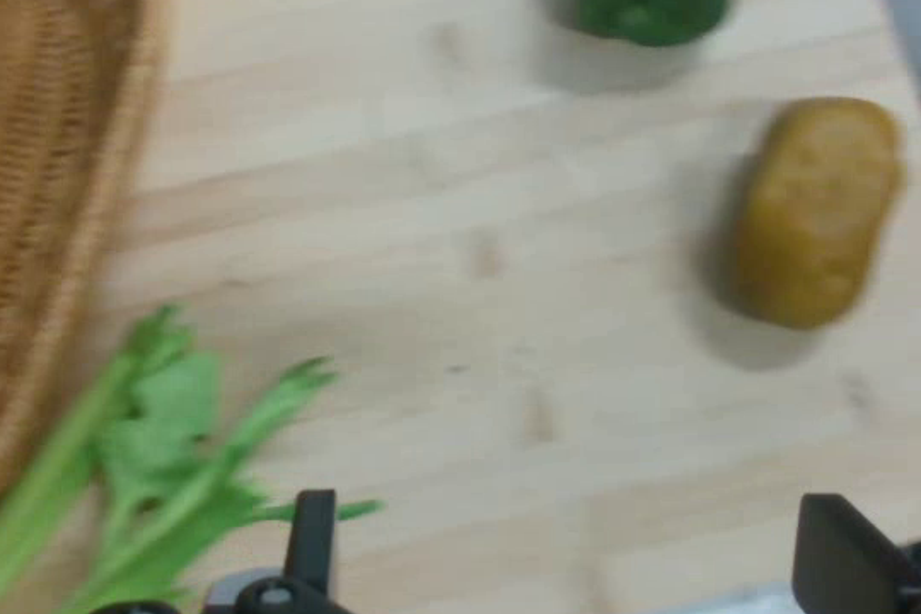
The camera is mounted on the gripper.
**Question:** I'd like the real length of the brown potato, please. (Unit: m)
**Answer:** 0.090 m

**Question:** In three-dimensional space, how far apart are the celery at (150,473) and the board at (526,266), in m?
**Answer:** 0.171 m

